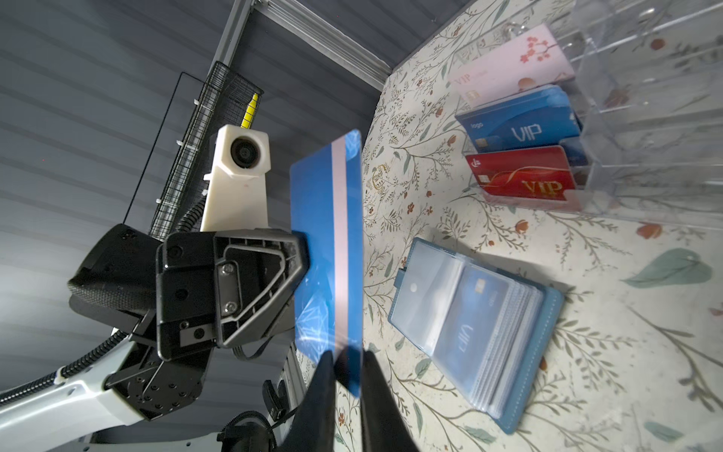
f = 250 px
**How far into the scene is point column 574, row 419, counting from the camera? Tell me briefly.**
Along the camera's viewing axis, point column 574, row 419 is 15.9 centimetres out.

**Estimate the camera's range to point column 238, row 168. Tell me briefly.**
Looking through the camera, point column 238, row 168 is about 18.2 centimetres away.

**How far from the camera would you say point column 486, row 327 is? Tell me briefly.**
In camera coordinates, point column 486, row 327 has a depth of 20.0 centimetres.

**Where along the depth axis is point column 592, row 391, counting from the camera? Tell me briefly.**
The range from the camera to point column 592, row 391 is 15.6 centimetres.

**is point column 465, row 381 nearer to camera compared to point column 278, row 258**
no

